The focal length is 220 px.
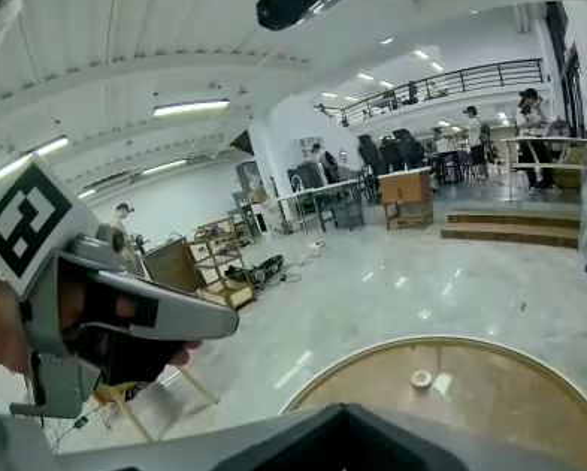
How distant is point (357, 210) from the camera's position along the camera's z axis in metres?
3.62

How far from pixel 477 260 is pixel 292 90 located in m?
4.00

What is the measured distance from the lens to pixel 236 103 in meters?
4.30

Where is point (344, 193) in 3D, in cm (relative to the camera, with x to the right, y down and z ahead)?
(76.6, -66.8, 352.0)

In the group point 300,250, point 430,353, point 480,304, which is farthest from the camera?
point 300,250

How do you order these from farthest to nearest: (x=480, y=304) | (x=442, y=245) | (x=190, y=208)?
(x=190, y=208)
(x=442, y=245)
(x=480, y=304)

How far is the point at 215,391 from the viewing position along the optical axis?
1.04 metres

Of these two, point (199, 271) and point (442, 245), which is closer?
point (442, 245)

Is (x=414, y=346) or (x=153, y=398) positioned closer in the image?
(x=414, y=346)

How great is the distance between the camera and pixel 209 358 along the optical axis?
137.5 cm

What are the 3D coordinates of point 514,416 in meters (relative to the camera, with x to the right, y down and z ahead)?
(0.388, 0.308, 0.192)

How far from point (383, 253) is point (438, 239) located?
0.63m

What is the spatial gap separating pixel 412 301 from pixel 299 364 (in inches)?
31.33

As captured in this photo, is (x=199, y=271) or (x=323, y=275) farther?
(x=199, y=271)

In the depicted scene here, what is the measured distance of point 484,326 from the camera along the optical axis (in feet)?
2.60

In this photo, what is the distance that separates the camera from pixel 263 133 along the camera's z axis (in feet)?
15.74

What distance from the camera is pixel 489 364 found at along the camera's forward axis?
11.37 inches

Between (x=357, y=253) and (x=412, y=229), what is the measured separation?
918mm

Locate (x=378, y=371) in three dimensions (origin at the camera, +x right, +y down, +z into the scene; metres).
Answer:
(0.173, 0.285, 0.395)

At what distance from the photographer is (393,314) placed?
1171 millimetres

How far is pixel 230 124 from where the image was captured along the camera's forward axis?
5.14m

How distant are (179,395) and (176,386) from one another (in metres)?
0.11

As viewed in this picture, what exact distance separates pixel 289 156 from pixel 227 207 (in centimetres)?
211.5
